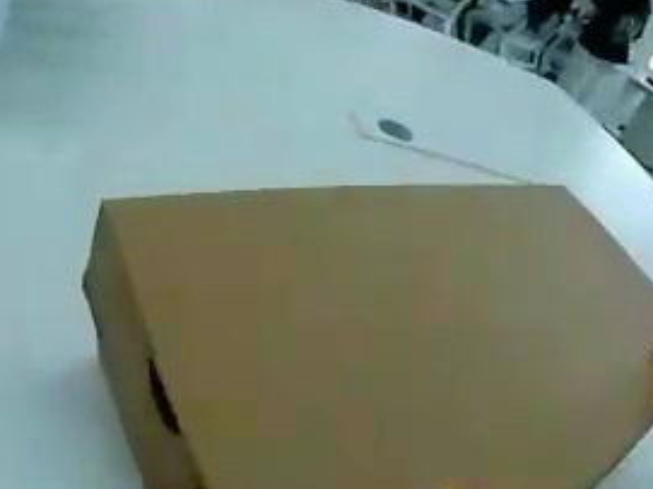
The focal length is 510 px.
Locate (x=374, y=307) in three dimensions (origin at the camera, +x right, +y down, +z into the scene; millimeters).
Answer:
(15, 20, 160)

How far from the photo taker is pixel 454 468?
0.421ft

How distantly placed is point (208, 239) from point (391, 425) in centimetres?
7.8

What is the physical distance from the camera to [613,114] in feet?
14.049

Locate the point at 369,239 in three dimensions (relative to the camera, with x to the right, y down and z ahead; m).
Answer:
(0.015, -0.002, 0.182)

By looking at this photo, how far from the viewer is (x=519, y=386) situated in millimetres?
160

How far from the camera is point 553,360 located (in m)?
0.175

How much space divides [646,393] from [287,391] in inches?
6.41

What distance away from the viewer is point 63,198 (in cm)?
28.3

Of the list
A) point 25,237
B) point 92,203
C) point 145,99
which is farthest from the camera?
point 145,99

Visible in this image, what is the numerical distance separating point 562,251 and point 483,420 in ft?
0.403

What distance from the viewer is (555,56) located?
3412 millimetres

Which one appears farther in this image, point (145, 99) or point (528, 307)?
point (145, 99)

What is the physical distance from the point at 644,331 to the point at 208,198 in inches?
8.39

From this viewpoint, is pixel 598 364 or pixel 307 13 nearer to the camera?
pixel 598 364

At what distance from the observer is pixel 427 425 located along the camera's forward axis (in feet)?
0.446

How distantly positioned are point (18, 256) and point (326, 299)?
0.611ft

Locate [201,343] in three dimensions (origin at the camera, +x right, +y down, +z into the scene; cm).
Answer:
(-3.3, 2.6, 13.0)

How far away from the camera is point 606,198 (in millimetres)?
645

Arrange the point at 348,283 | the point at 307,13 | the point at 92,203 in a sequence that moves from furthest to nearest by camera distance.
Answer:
the point at 307,13
the point at 92,203
the point at 348,283

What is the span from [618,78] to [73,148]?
4322mm

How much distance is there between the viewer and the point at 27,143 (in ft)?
1.015

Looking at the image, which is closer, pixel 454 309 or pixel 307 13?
pixel 454 309
